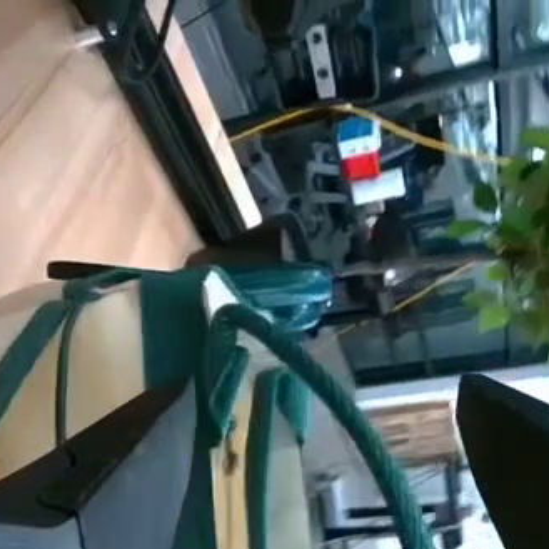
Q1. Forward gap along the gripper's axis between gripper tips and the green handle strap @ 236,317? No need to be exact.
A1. approx. 0.04 m

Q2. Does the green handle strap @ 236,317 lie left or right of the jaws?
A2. left

